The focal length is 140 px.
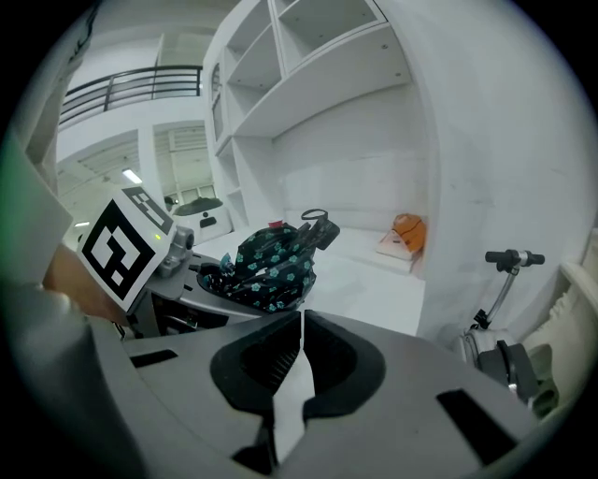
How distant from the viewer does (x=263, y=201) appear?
0.747 meters

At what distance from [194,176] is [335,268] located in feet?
14.014

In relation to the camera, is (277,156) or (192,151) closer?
(277,156)

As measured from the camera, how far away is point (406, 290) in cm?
22.9

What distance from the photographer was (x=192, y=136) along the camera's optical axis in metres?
2.032

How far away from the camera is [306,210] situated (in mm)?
741

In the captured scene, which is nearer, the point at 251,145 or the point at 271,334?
the point at 271,334

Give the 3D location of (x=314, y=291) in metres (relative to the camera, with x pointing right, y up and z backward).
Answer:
(0.026, -0.106, -0.291)

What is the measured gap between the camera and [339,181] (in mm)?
555

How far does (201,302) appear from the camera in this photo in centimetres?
10.9

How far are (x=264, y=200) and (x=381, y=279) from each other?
2.216ft

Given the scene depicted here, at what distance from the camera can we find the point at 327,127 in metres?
0.494

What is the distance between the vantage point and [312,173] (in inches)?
24.88

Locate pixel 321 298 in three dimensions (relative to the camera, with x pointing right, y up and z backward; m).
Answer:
(0.039, -0.113, -0.267)

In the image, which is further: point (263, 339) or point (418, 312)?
point (418, 312)

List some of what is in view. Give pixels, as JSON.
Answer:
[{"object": "handlebar", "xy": [513, 259]}]

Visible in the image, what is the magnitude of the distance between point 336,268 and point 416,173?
39.9 cm

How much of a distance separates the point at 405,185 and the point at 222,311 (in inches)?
22.03
